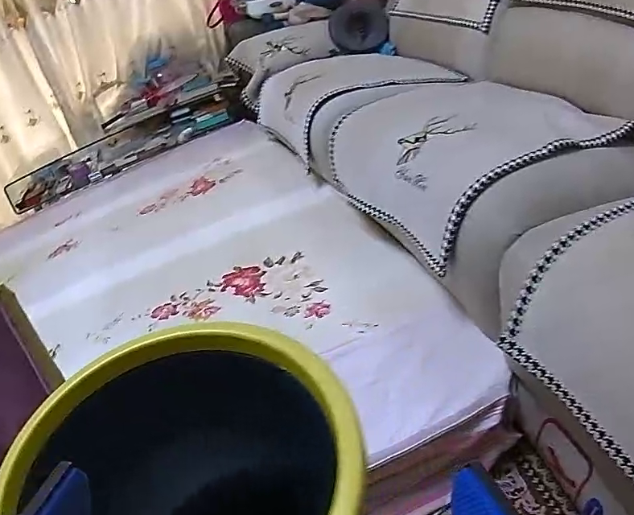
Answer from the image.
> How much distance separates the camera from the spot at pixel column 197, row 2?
2.423 metres
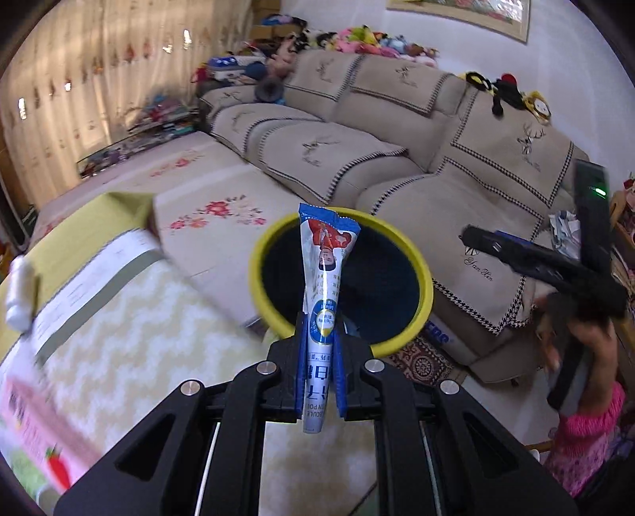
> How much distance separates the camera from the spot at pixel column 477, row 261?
0.650 metres
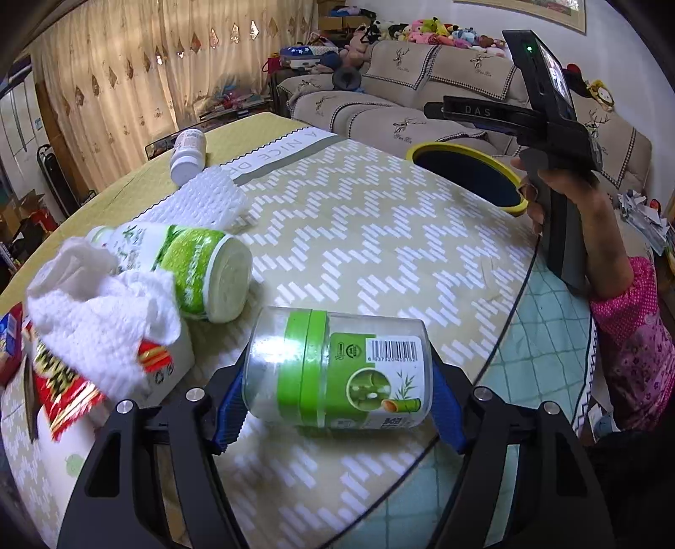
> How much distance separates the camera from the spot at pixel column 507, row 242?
0.202 metres
